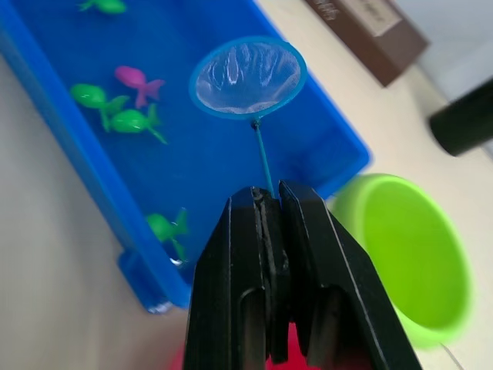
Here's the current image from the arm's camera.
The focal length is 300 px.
Which is closest to the camera between the surface at (319, 237) and the surface at (331, 60)? -> the surface at (319, 237)
Which object has the greater depth, the surface at (346, 35) or the surface at (118, 111)? -> the surface at (346, 35)
farther from camera: the surface at (279, 73) or the surface at (314, 46)? -> the surface at (314, 46)
The surface at (59, 171) — depth? No need to be exact. -> ~0.21 m
Measure the straight-line distance from the surface at (59, 171) to the surface at (319, 237). No need to be exact. -> ~0.21 m
How far is the surface at (331, 60) from the surface at (279, 73)? No need to be exact. -> ~0.30 m
The surface at (346, 35) and the surface at (314, 46): distance? No need to be exact. -> ~0.07 m
